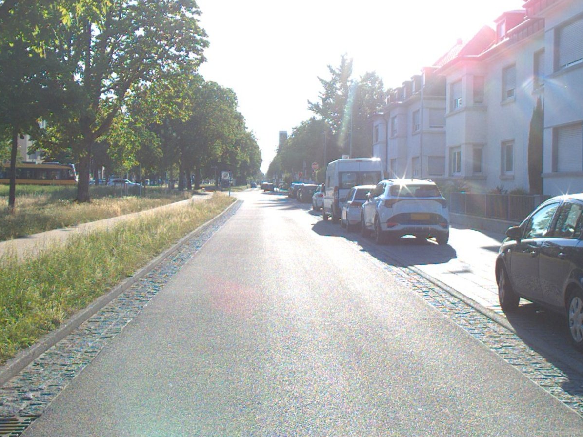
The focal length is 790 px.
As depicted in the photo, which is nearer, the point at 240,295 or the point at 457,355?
the point at 457,355

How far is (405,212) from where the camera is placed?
785 inches

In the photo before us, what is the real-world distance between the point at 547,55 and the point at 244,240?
12513mm

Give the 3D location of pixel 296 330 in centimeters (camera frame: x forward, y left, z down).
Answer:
(837, -6, 112)

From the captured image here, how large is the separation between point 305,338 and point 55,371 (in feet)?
8.32

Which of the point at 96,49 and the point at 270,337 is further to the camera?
the point at 96,49

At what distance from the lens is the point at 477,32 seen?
2203 inches

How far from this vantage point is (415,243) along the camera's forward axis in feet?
68.4

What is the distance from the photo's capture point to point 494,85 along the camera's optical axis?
35.3 meters

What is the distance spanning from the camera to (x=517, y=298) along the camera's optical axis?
10026 mm

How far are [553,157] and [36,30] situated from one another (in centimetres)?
1785

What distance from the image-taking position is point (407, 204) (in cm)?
1995

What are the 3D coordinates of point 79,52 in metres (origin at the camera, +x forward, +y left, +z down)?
(31.43, 8.54, -6.37)

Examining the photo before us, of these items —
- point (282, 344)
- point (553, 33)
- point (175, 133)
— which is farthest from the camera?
point (175, 133)

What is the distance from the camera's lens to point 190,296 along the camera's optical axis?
10.7 meters

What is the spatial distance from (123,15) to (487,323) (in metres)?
25.5

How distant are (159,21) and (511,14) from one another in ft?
55.2

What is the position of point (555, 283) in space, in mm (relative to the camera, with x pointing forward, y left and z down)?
(8335, -2779, 649)

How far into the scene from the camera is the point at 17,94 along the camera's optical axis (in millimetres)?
22509

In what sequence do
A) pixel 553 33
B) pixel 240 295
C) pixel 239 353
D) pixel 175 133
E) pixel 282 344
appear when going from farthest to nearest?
1. pixel 175 133
2. pixel 553 33
3. pixel 240 295
4. pixel 282 344
5. pixel 239 353

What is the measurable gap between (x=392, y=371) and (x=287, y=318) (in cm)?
249

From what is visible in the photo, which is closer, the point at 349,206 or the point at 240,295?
the point at 240,295

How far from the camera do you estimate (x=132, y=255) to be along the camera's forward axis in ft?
46.5
